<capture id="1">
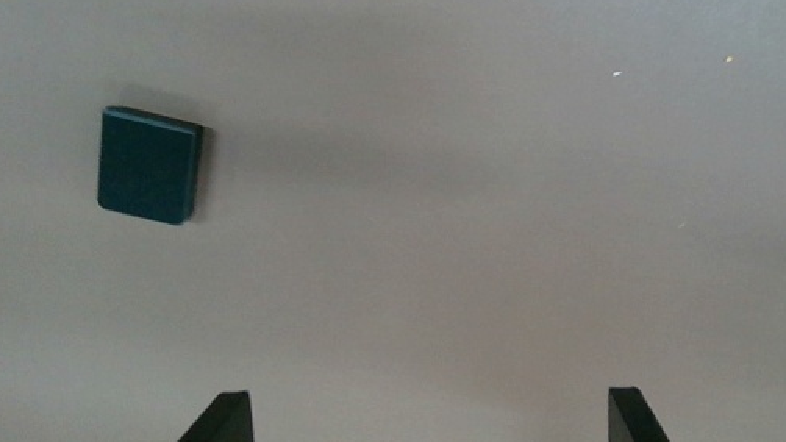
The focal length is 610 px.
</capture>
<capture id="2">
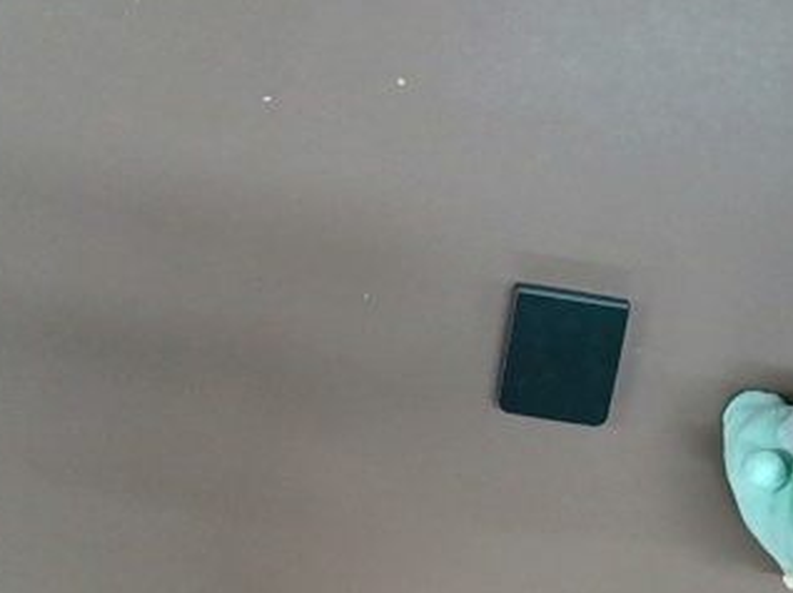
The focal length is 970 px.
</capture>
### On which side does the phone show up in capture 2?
right

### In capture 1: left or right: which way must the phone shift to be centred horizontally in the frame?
right

